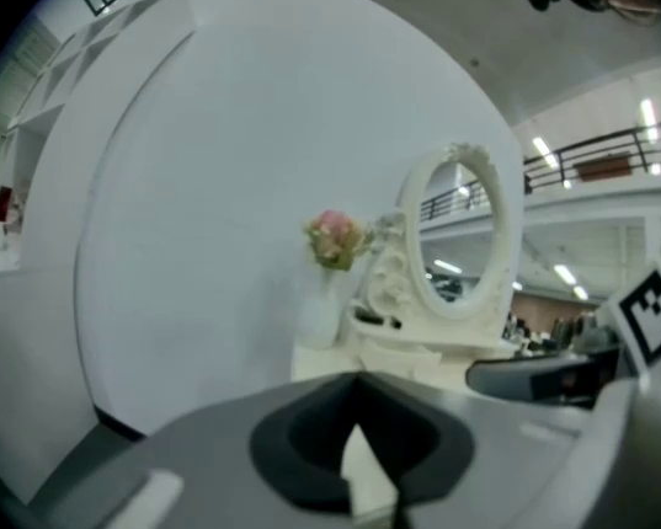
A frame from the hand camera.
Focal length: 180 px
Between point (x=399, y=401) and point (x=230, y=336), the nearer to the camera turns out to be point (x=399, y=401).
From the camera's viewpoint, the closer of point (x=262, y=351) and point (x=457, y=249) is point (x=262, y=351).
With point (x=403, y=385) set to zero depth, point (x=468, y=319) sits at 49 centimeters.
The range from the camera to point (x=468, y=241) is 328 centimeters.
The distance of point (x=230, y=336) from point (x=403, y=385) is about 54 centimeters.
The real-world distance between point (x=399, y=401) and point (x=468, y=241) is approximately 434 centimeters.
